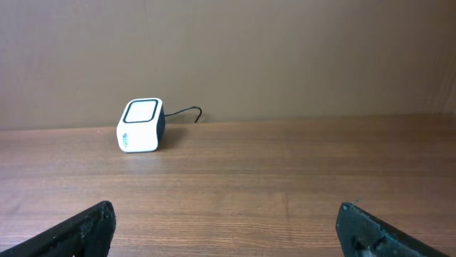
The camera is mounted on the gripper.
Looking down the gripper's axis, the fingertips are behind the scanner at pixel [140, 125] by 38 centimetres.
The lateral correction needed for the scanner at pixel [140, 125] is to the left.
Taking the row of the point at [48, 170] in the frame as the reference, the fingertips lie below it.
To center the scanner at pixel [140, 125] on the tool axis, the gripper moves 19 centimetres left and 13 centimetres down.
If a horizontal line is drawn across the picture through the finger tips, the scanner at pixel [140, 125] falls above it.
